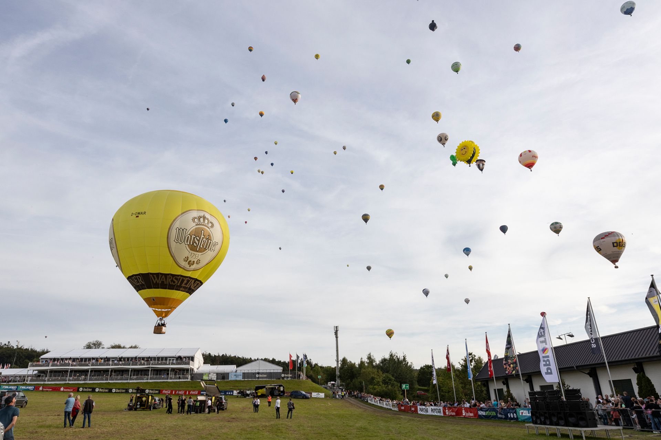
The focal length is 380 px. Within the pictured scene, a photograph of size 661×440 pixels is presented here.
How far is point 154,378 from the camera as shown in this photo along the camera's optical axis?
7481 centimetres

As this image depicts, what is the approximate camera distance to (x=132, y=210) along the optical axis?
25375 millimetres

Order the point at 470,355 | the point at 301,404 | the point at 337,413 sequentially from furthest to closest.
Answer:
the point at 470,355 > the point at 301,404 > the point at 337,413

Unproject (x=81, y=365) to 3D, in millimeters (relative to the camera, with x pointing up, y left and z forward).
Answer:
(-29215, 49979, 76125)

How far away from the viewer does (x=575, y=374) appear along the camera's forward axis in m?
30.7

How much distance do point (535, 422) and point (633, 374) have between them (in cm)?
1112

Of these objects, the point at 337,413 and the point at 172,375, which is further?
the point at 172,375

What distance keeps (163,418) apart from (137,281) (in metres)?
9.47

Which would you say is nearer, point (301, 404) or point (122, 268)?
point (122, 268)

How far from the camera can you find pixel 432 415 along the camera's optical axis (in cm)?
3519

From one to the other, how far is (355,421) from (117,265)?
67.9ft

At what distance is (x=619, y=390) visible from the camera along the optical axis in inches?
1045

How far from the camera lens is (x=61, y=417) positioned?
79.3 feet

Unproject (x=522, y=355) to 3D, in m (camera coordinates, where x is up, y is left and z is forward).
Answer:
(-14.31, -20.24, 40.12)

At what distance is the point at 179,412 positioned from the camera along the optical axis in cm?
3033

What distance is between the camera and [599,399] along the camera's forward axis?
2473 cm

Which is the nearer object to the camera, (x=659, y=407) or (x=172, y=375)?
(x=659, y=407)

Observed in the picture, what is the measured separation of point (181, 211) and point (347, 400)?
1963 inches

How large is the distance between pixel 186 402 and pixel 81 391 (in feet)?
112

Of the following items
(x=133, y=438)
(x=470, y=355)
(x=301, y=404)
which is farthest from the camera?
(x=470, y=355)

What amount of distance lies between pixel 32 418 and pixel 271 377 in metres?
59.4

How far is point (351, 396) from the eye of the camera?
76.9m

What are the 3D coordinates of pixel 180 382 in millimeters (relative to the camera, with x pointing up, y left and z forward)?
(-29909, 27689, 70000)
